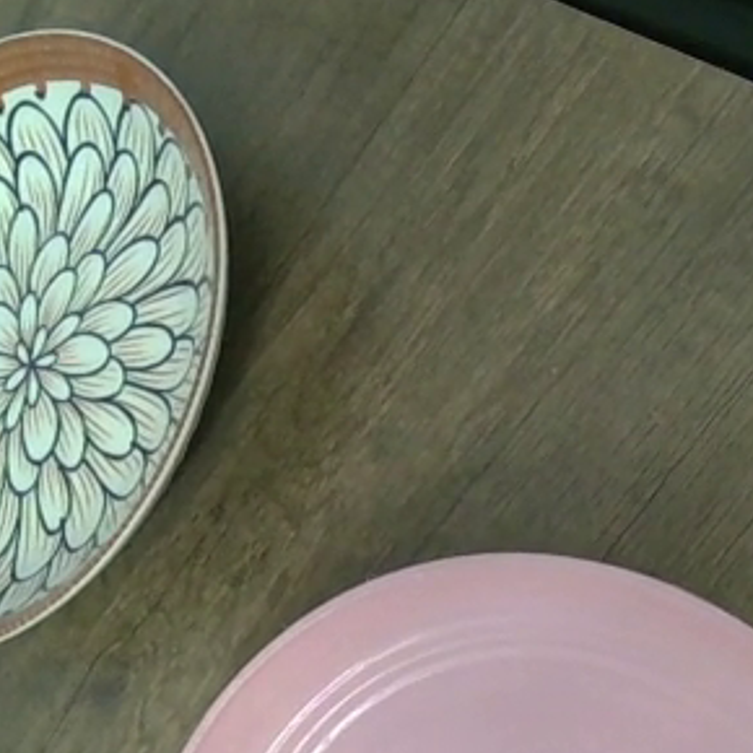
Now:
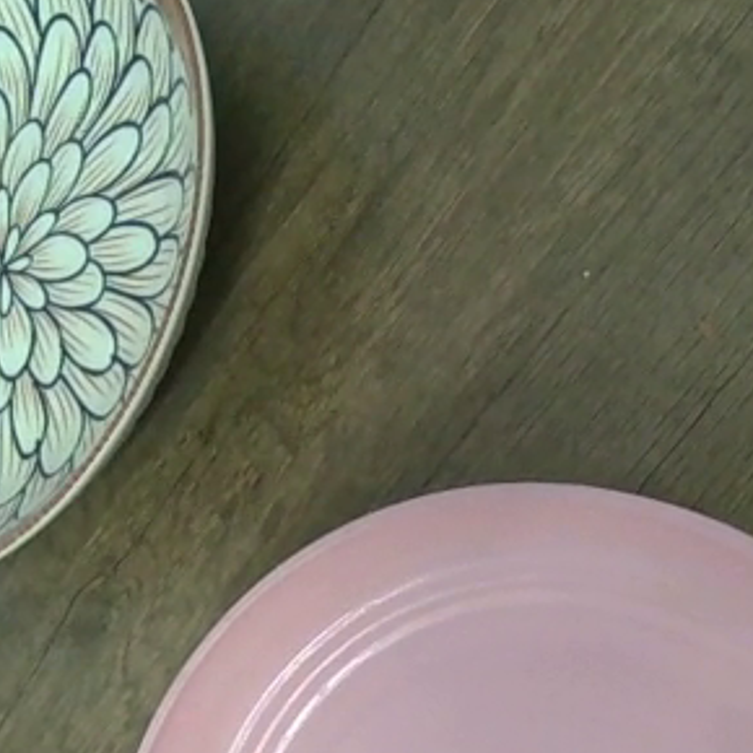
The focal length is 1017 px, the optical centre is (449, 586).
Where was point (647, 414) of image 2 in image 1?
[610, 491]
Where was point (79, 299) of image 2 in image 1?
[101, 392]
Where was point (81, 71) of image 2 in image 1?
[104, 191]
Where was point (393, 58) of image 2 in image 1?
[383, 183]
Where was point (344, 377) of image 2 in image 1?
[342, 461]
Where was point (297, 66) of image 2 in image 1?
[298, 188]
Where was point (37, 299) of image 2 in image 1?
[62, 392]
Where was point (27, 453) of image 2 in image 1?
[52, 529]
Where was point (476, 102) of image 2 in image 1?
[456, 222]
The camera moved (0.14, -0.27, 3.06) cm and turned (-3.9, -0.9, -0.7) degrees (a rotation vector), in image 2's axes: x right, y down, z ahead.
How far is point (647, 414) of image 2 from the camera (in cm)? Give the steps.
Match in image 1: (610, 491)
Lens distortion: small
Without the rotation = (610, 491) rotated by (3.9, 0.9, 0.7) degrees = (629, 422)
Parallax in x = 629 - 647 = -18 px
Pixels from centre = 629 - 449 = 180 px
Depth = (focal length * move right - pixels from centre * move ahead) / parallax = (1017 * 0.14 - 180 * 3.06) / (-18) = (142.38 - 550.8) / (-18) = -408.42 / (-18) = 22.7 cm
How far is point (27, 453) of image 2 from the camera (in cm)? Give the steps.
Match in image 1: (52, 529)
Lens distortion: small
Without the rotation = (52, 529) rotated by (3.9, 0.9, 0.7) degrees = (69, 455)
Parallax in x = 69 - 27 = 42 px
Pixels from centre = 69 - 449 = -380 px
Depth = (focal length * move right - pixels from centre * move ahead) / parallax = (1017 * 0.14 - (-380) * 3.06) / 42 = (142.38 - (-1162.8)) / 42 = 1305.18 / 42 = 31.1 cm
